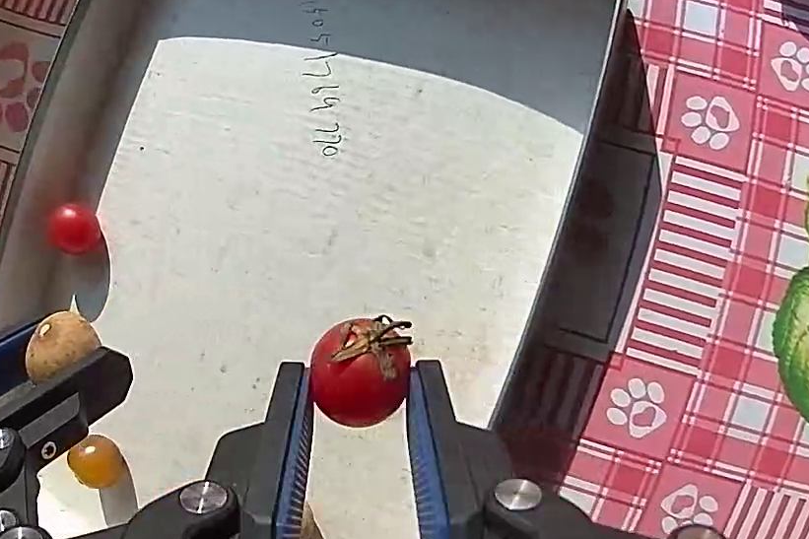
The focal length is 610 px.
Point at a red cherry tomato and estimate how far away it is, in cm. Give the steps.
Position in the image: (362, 359)
Edge pixels: (360, 318), (360, 426)
Apparent size = 426 − 318 = 108 px
Real size ≈ 2.1 cm
Distance from the camera = focal length × real size / apparent size = 610 × 2.1 / 108 = 11.9 cm
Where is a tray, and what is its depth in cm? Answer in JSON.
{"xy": [312, 109], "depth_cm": 21.3}
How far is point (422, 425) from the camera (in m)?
0.101
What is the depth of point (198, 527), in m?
0.072
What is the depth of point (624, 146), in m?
0.179
